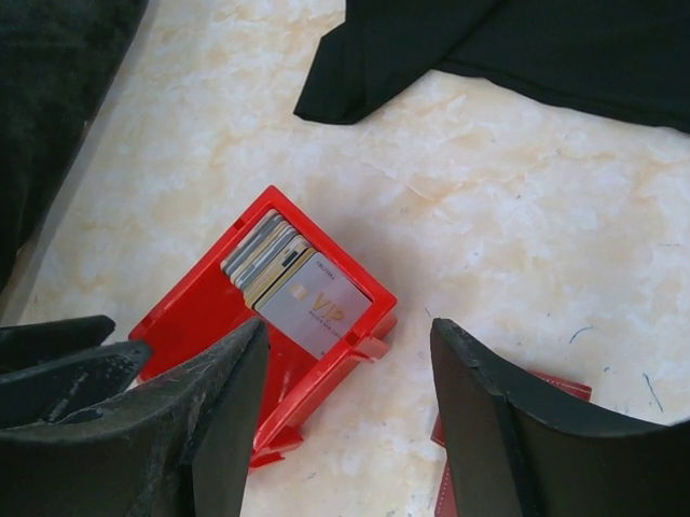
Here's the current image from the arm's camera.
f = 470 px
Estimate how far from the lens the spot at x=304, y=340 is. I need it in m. 0.316
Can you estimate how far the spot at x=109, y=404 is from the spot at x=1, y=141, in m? 0.421
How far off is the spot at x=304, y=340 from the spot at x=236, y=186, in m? 0.175
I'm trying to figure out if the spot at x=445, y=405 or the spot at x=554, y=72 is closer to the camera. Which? spot at x=445, y=405
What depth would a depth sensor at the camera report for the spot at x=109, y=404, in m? 0.082
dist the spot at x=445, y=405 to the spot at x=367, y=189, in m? 0.277
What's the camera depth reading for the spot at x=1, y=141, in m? 0.400
